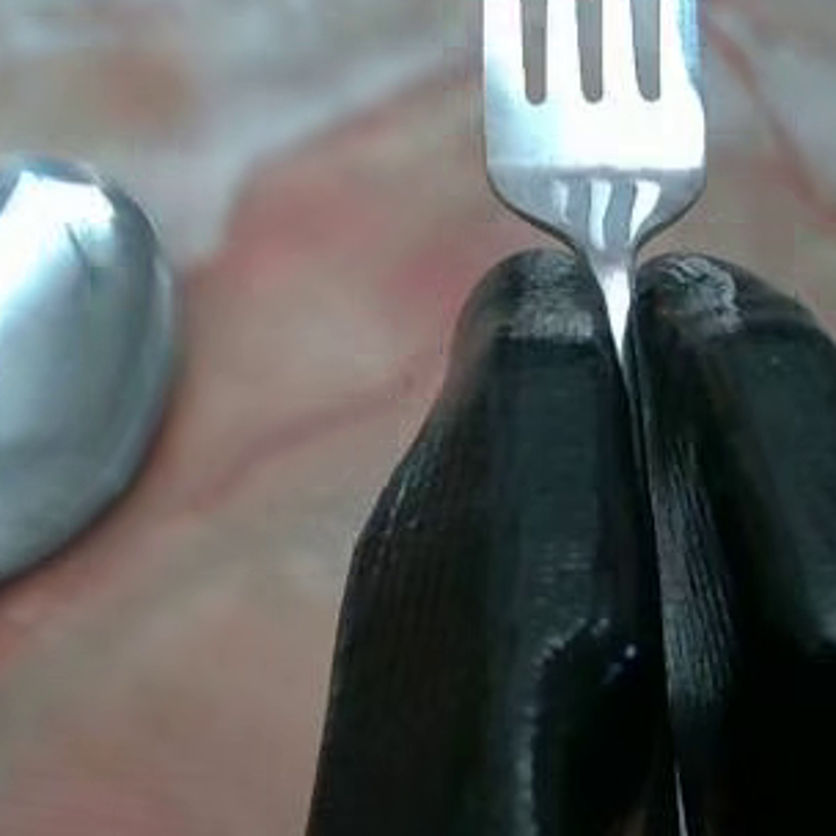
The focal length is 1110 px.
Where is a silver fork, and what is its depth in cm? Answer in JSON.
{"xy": [603, 169], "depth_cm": 10.4}
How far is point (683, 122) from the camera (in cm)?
11.0
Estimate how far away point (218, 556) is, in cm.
14.0
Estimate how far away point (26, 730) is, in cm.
12.7
